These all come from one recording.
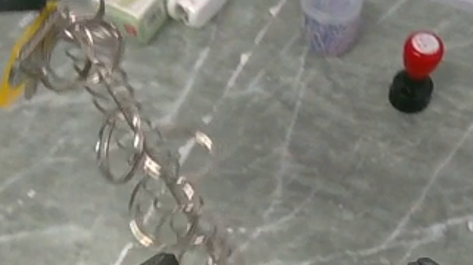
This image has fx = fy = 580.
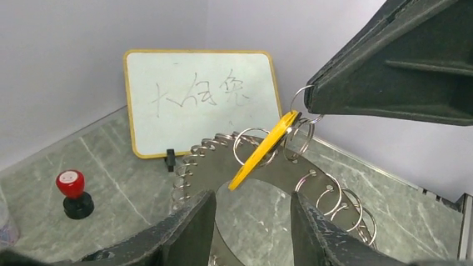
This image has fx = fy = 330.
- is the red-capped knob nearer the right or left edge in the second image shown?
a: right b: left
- b
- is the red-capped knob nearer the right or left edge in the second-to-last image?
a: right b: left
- a
